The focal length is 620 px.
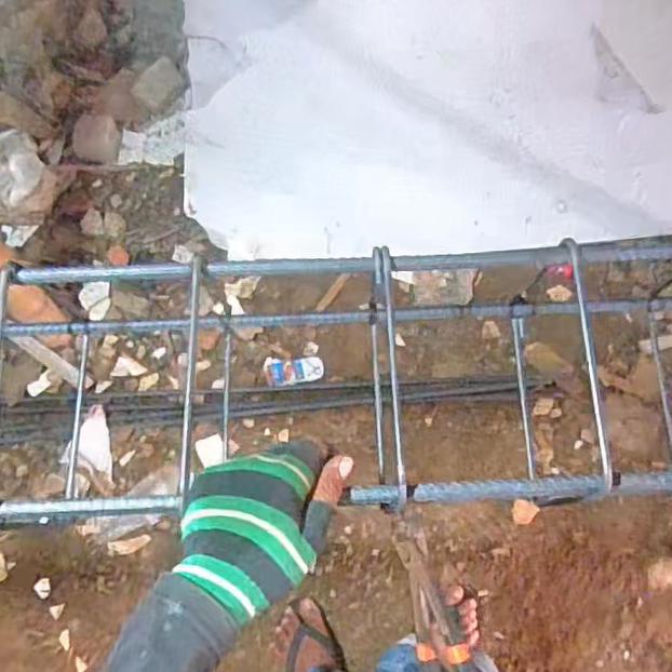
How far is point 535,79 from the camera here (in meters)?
1.77

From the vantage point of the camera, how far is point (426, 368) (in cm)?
146.0

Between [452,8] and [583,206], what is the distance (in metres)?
0.68

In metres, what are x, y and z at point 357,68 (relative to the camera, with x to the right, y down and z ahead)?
(0.056, -0.713, 1.667)

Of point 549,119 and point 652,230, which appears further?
point 549,119

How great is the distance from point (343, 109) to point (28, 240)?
865mm

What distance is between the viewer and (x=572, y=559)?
1283mm

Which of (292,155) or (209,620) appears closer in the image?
(209,620)

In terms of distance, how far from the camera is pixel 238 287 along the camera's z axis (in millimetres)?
1507

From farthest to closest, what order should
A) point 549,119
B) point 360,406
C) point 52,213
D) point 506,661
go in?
point 549,119 → point 52,213 → point 360,406 → point 506,661

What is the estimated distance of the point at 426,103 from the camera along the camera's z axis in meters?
1.68

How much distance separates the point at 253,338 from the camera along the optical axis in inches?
56.99

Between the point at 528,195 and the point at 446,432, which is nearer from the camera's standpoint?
the point at 446,432

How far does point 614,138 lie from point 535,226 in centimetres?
47.9

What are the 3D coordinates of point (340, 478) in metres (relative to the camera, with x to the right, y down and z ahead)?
(0.004, 0.105, 0.463)

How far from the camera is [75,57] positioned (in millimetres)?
1678

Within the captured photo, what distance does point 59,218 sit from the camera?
155.6 cm

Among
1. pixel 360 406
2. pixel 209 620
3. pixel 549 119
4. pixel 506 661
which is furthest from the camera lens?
pixel 549 119

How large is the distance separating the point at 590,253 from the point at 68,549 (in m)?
1.37

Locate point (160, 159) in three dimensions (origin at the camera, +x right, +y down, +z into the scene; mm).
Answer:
(-477, -480, 1697)

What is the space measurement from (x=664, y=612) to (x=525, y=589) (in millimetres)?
277

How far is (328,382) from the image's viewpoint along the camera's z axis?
143.5cm

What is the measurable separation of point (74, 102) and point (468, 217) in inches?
41.87
